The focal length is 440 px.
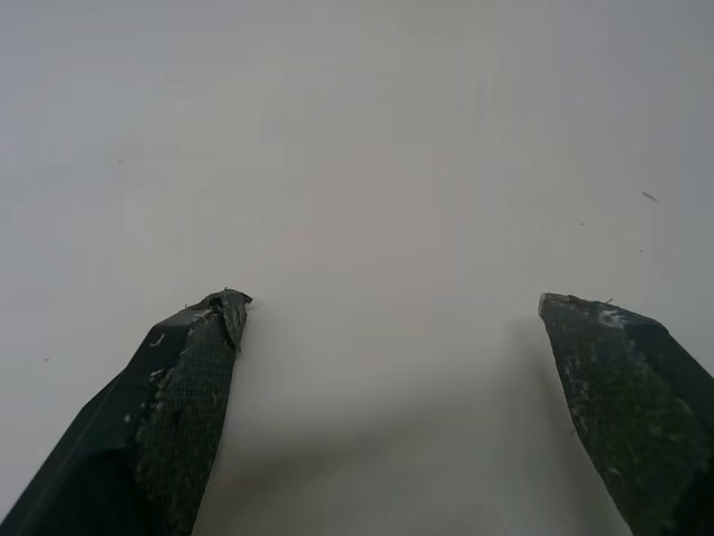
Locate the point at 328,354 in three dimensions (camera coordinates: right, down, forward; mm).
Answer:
(-7, 20, 104)

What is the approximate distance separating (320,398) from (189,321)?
0.035 m

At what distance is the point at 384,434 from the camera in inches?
3.73

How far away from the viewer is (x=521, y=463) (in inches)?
3.61

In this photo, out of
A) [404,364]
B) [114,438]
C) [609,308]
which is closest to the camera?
[114,438]

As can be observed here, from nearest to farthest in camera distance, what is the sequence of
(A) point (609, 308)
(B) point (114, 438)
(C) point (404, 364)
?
(B) point (114, 438), (A) point (609, 308), (C) point (404, 364)

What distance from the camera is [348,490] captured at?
0.088m

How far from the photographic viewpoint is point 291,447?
3.62 inches

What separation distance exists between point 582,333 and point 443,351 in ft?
0.106

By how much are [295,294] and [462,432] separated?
0.168 feet

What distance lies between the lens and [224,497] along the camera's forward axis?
86 millimetres

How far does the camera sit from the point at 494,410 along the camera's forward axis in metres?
0.098

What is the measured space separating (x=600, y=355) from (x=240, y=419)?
0.237 ft

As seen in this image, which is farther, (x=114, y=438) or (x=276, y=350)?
(x=276, y=350)

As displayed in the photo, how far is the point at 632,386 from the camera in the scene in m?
0.069

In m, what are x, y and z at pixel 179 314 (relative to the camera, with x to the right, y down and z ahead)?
(-0.034, 0.008, 0.083)

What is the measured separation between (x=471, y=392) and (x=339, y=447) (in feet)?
0.105

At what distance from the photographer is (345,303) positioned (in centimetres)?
11.2

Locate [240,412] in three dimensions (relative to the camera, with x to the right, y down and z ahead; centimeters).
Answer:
(-2.5, 3.1, 9.5)

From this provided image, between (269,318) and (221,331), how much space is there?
0.020 metres

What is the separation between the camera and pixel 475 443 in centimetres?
9.4

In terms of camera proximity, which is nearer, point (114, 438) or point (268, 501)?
point (114, 438)

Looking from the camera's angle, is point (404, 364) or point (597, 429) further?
point (404, 364)
